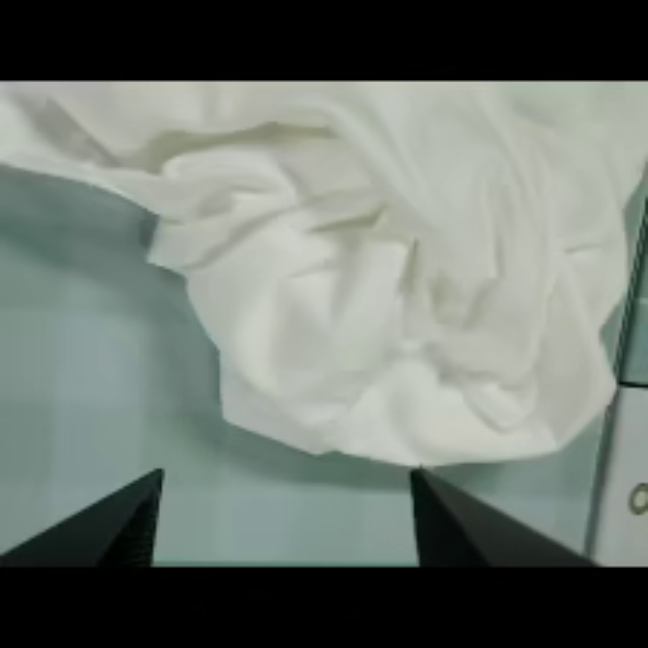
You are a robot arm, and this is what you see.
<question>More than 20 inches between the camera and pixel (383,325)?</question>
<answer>no</answer>
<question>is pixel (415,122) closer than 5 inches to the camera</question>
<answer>no</answer>
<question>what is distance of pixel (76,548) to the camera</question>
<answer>5.5 inches</answer>
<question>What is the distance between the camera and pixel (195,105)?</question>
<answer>9.4 inches</answer>
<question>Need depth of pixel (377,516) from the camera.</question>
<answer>14.5 inches</answer>
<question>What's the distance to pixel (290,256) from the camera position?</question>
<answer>10.4 inches</answer>
